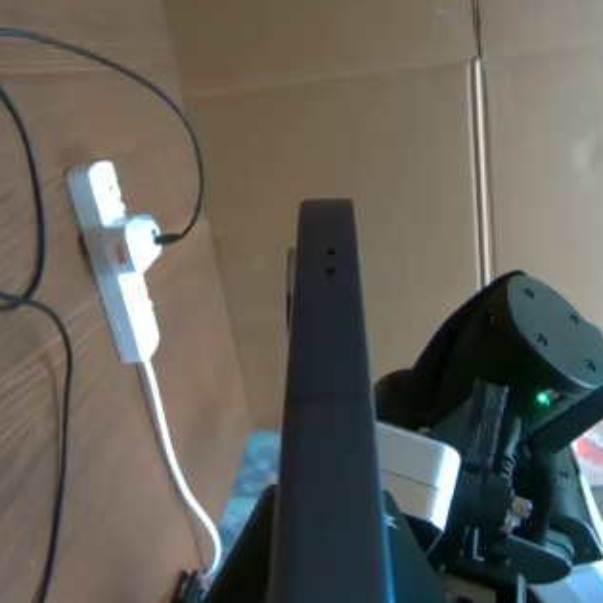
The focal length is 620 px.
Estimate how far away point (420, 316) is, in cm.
103.4
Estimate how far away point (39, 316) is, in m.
0.511
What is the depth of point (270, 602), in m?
0.061
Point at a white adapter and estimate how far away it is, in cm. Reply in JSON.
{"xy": [119, 236], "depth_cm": 58.4}
